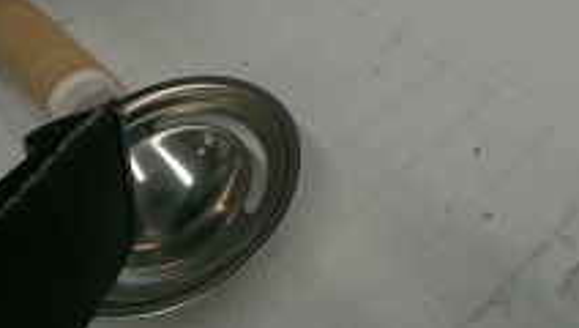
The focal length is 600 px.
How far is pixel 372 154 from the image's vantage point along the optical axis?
16.3 centimetres

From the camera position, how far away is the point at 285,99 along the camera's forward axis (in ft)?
0.60

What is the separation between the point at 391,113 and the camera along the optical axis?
0.560 ft

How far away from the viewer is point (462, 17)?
0.19 meters

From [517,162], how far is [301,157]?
5.8 cm

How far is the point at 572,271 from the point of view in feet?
0.43

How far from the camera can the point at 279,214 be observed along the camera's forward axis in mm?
152

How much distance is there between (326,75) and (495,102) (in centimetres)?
5.3

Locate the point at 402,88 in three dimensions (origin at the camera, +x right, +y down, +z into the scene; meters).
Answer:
(0.034, -0.023, 0.175)

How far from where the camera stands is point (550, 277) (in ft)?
0.43

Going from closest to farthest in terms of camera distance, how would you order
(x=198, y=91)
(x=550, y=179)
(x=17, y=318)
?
1. (x=17, y=318)
2. (x=550, y=179)
3. (x=198, y=91)

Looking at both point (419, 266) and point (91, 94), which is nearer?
point (419, 266)

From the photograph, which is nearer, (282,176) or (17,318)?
(17,318)

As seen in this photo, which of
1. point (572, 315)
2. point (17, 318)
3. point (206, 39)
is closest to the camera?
point (17, 318)

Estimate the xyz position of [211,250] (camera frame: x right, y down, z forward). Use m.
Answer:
(-0.018, 0.021, 0.151)

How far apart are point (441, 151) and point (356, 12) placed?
6.7cm

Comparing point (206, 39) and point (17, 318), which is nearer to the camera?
point (17, 318)

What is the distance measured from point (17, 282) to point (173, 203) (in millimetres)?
94

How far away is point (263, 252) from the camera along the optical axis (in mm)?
152

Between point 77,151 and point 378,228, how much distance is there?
8.8 centimetres

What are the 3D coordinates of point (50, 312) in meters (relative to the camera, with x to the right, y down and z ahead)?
(-0.027, 0.017, 0.073)

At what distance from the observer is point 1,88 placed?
0.21 m

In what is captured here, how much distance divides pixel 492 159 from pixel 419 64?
4.2cm
